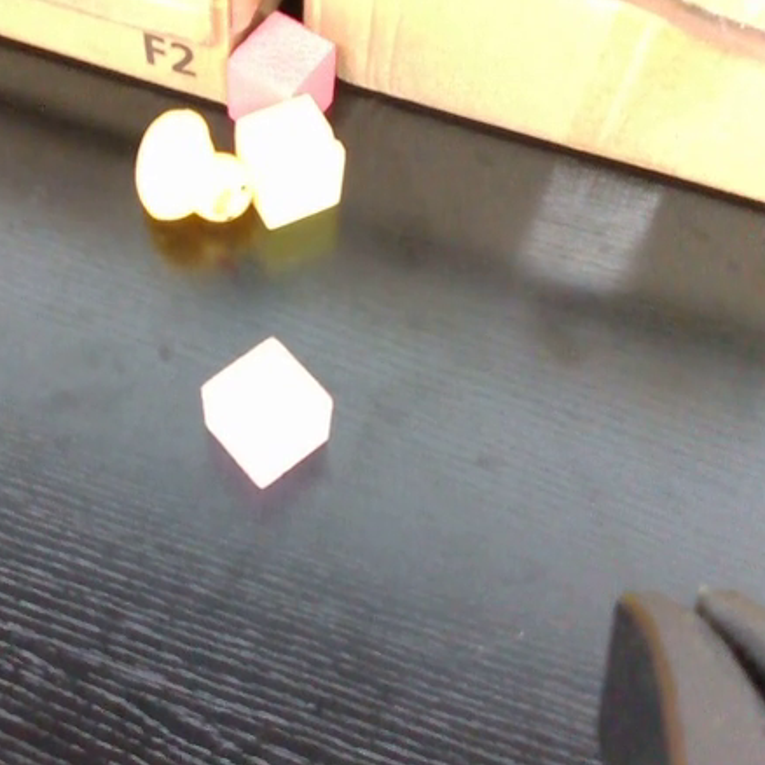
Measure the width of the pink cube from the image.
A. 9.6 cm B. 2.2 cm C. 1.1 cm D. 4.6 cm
D
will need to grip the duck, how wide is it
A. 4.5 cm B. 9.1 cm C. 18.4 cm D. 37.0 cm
A
